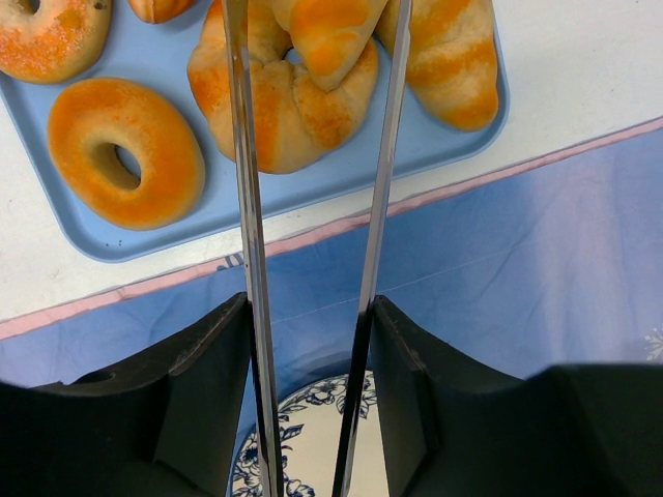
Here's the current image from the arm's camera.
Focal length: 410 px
Prompt: If the arm must grab whichever item is horizontally nearer the right edge of the image, which does it take, the long roll at x=451, y=57 or the curled croissant?
Response: the long roll

Prompt: To pass between the curled croissant and the long roll at x=451, y=57 without going around either, which side of the long roll at x=451, y=57 should the fingers skim past, right or left?
Response: left

Prompt: Does a leftward nudge carry the blue tray at x=93, y=233 away from the centre or toward the centre of the image?
Response: away from the centre

Prompt: Suppose the wrist-camera picture is spun 180 degrees. Of the curled croissant or the golden bread roll at x=326, y=36, which ends up closer to the image's bottom?
Response: the golden bread roll

